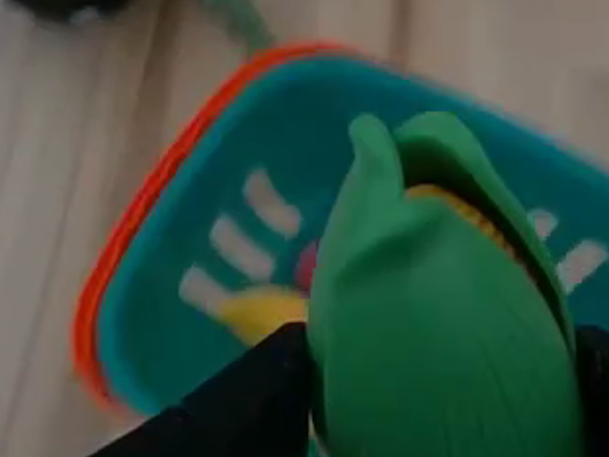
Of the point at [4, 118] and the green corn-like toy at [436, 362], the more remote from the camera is the point at [4, 118].
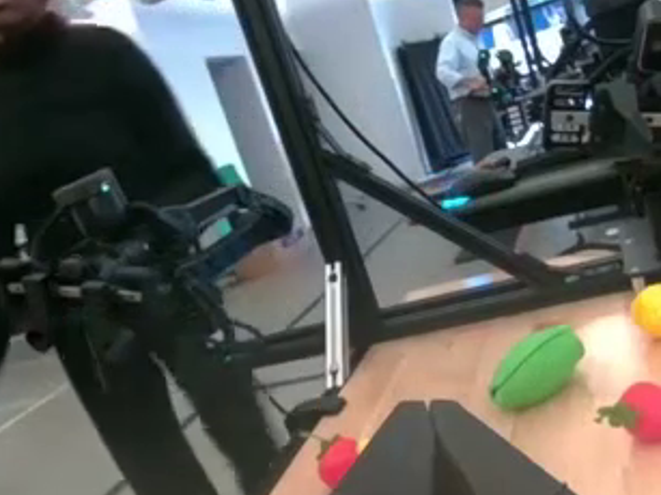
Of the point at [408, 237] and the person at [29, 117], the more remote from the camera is the person at [29, 117].
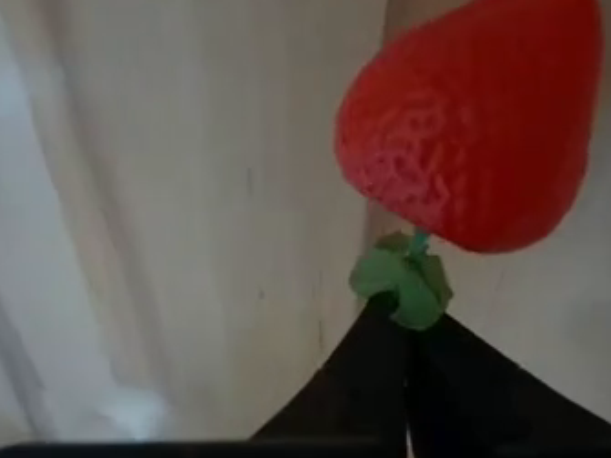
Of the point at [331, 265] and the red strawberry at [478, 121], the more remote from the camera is the point at [331, 265].
